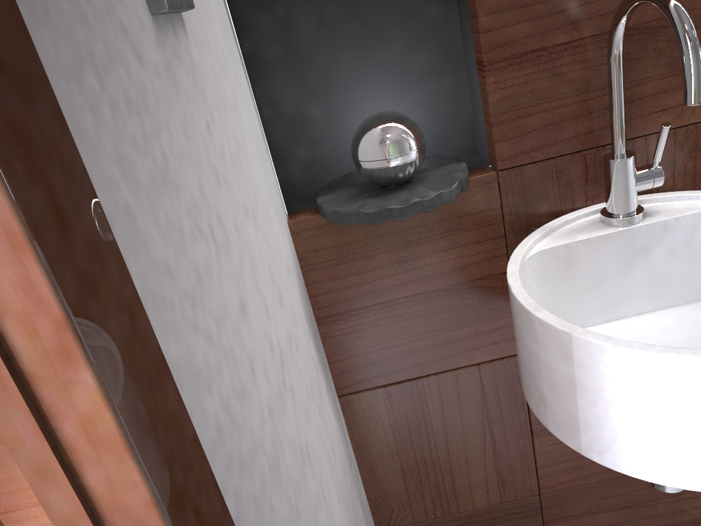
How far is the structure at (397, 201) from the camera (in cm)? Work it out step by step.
Opposite edges: (317, 206), (469, 178)
Physical size ~ 22.3 cm
Size in the image = sqrt((469 - 317)**2 + (206 - 178)**2) = 155 px
Focal length ~ 610 px
Distance from the camera = focal length * physical size / size in the image = 610 * 22.3 / 155 = 87.8 cm
